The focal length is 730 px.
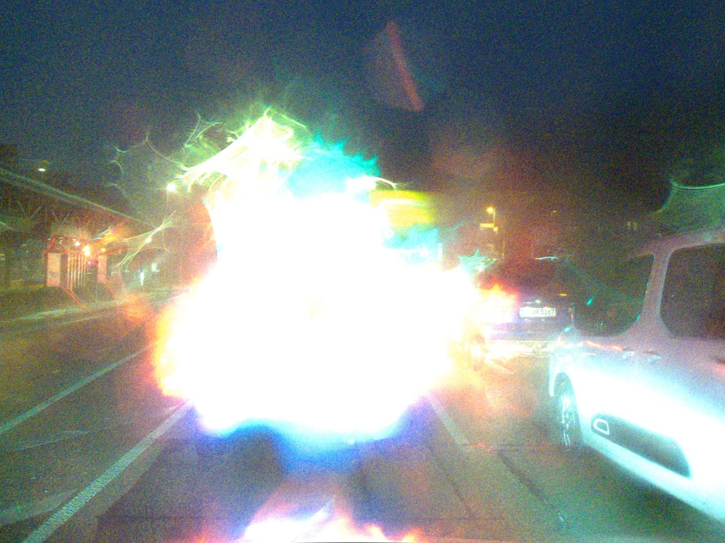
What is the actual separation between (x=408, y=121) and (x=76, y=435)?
145 ft

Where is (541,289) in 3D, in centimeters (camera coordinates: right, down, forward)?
(260, 24, 1067)

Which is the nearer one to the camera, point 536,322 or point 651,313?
point 651,313

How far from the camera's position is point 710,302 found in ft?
13.9

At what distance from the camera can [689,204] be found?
436cm

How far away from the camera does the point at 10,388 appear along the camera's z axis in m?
8.95

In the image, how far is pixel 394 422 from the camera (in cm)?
543

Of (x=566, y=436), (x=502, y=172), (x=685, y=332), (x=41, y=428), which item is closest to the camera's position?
(x=685, y=332)

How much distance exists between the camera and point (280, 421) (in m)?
5.36

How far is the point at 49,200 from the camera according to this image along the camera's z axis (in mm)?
31894

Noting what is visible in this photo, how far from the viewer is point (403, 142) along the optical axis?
49.3 m

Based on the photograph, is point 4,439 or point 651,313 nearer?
point 651,313

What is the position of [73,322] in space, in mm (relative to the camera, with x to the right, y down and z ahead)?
(-8200, 1386, 20663)

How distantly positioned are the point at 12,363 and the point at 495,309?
772cm

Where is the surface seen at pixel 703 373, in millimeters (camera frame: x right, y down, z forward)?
(1832, 525, 3956)

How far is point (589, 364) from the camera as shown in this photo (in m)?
5.79

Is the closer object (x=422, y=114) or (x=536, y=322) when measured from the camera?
(x=536, y=322)

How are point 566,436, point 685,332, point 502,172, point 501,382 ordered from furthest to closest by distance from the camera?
point 502,172, point 501,382, point 566,436, point 685,332

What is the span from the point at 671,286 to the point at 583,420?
70.3 inches

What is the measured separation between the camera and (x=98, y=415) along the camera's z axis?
7560 mm

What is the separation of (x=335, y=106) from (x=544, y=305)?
6.18 metres

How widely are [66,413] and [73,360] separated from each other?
5048 mm

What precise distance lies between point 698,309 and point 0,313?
68.7 feet
